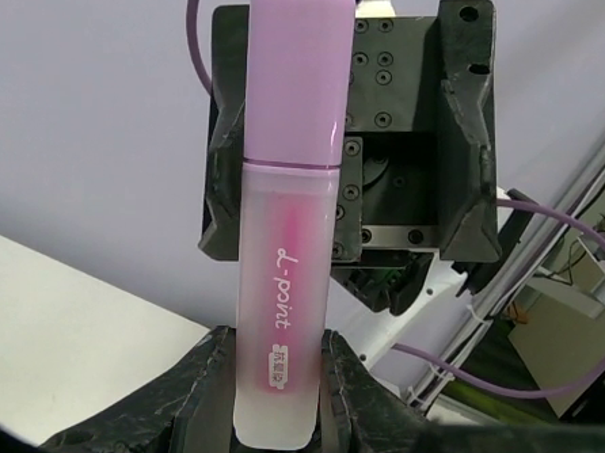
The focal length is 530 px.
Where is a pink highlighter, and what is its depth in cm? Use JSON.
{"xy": [303, 15], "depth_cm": 11.4}
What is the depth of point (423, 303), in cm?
51.2
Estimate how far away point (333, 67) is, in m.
0.12
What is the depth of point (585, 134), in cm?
65.7
